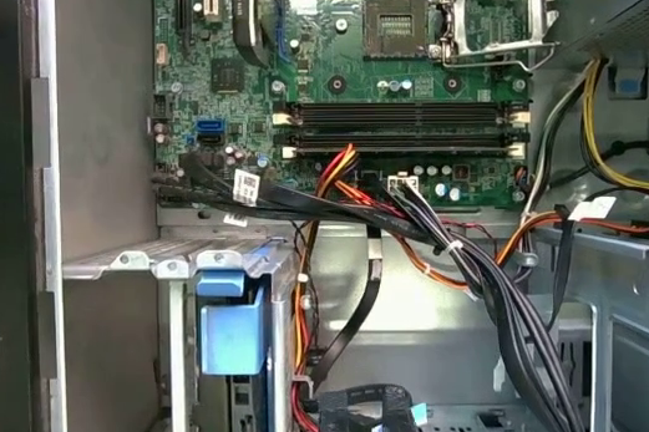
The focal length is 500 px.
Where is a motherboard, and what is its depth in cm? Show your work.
Location: (303, 21)
Endpoints: (155, 53), (497, 57)
Apparent span = √((497 − 155)² + (57 − 53)²) = 342 px
Actual span ≈ 22.0 cm
Distance from the camera = focal length × actual span ÷ apparent span = 500 × 22.0 ÷ 342 = 32.2 cm
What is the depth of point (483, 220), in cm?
33.0
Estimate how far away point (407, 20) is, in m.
0.317
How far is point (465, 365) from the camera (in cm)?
34.4
